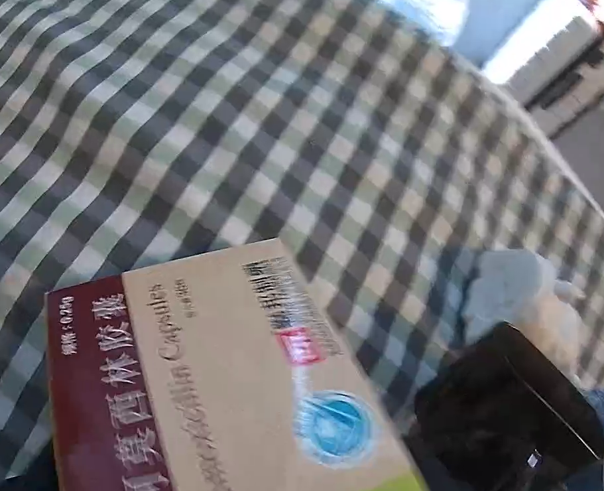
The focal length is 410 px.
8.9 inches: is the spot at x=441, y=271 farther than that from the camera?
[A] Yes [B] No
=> [B]
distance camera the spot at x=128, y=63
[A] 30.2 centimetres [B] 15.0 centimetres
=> [B]
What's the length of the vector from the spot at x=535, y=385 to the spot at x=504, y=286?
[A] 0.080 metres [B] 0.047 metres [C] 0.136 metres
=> [B]
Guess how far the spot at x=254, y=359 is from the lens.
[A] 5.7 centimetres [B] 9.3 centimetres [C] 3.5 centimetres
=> [B]
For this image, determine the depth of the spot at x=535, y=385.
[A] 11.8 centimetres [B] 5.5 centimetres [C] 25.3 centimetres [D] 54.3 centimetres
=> [A]
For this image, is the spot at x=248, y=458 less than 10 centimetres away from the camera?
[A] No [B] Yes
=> [B]
